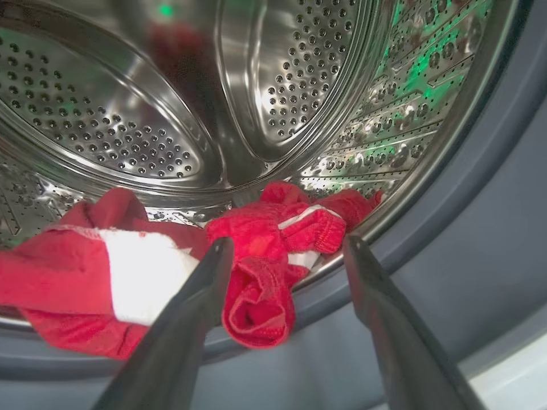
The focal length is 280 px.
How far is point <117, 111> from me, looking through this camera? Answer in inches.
14.5 in
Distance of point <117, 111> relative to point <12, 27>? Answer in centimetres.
12.7 cm
